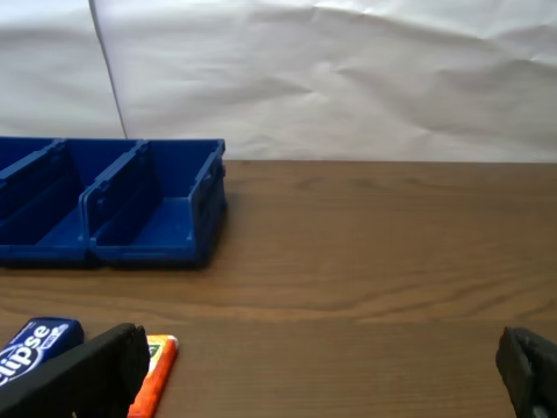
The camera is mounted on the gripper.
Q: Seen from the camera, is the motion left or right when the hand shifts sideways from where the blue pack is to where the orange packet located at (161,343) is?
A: Right
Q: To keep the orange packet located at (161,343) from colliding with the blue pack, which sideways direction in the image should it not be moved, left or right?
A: Left
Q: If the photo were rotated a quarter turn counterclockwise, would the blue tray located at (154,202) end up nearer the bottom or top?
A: Bottom
